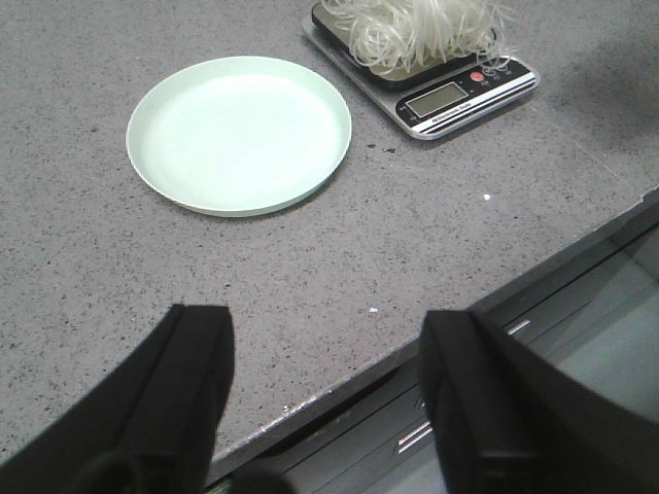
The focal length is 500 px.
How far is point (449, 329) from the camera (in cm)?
10.4
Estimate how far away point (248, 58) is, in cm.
46.9
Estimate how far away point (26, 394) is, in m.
0.305
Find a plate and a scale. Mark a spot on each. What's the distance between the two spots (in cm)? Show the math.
Plate: pixel (239, 136), depth ≈ 43.1 cm
Scale: pixel (434, 100), depth ≈ 43.8 cm
Difference in the image plane ≈ 17.0 cm
Depth difference = 43.8 - 43.1 = 0.7 cm
Straight-line distance = sqrt(difference in the image plane^2 + depth difference^2) = sqrt(17.0^2 + 0.7^2) = 17.0 cm
